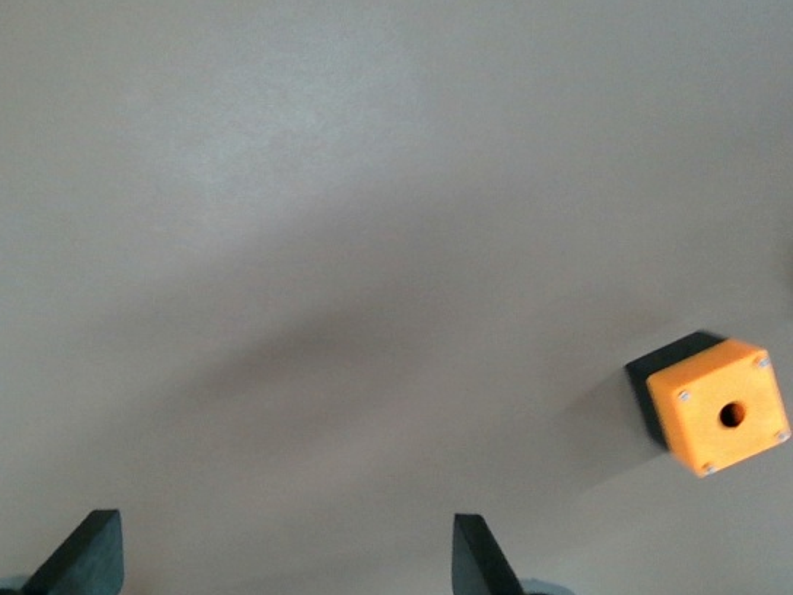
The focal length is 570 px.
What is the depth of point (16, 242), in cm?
41.1
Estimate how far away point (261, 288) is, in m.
0.429
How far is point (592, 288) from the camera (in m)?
0.445
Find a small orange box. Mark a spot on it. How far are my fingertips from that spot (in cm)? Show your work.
Where the fingertips would meet: at (293, 528), depth ≈ 16.4 cm
Small orange box: at (720, 406), depth ≈ 40.7 cm
Forward = object depth − fingertip depth = 40.7 − 16.4 = 24.3 cm
Right of the fingertips ≈ 29.6 cm
Down from the fingertips ≈ 0.1 cm
Distance = √(forward² + right² + down²) = √(24.3² + 29.6² + 0.1²) = 38.3 cm
